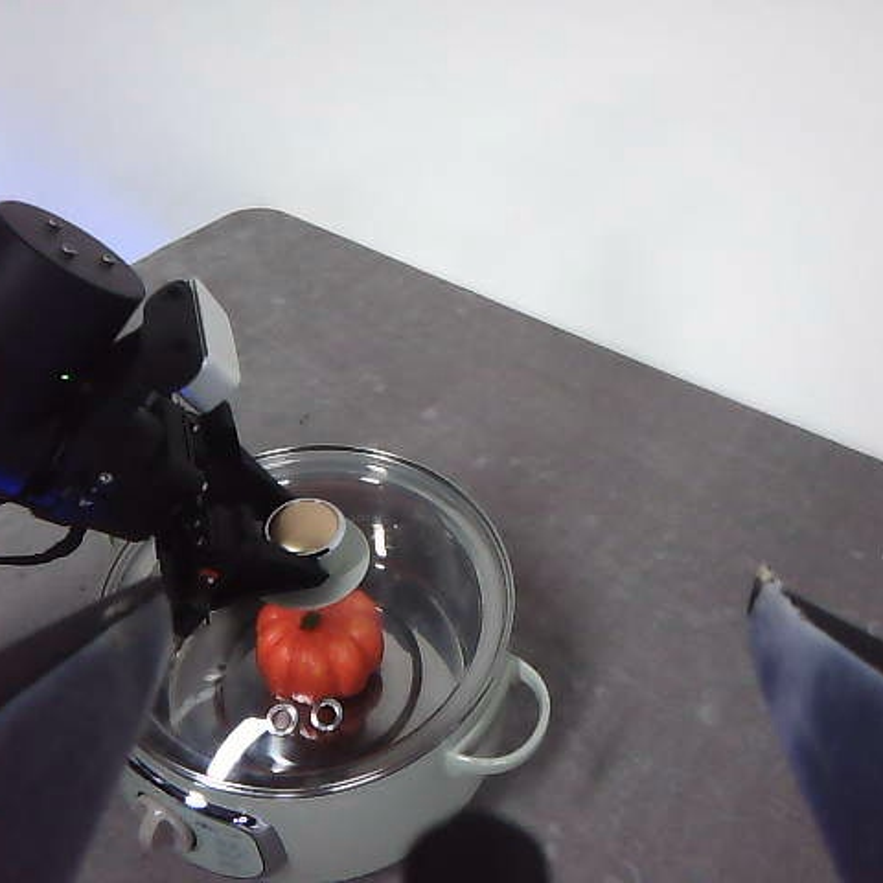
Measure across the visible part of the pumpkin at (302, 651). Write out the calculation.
True span: about 7.6 cm
Endpoints: (256, 660), (381, 638)
Span in the image = sqrt((381 - 256)^2 + (660 - 638)^2) = 127 px
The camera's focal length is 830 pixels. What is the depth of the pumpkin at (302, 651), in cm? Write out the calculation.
Depth = focal length * true span / span in the image = 830 * 7.6 / 127 = 49.7 cm
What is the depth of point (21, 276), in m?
0.32
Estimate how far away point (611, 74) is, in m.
0.73
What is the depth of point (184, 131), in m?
1.08
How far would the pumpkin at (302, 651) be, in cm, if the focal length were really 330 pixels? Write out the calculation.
Depth = focal length * true span / span in the image = 330 * 7.6 / 127 = 19.7 cm
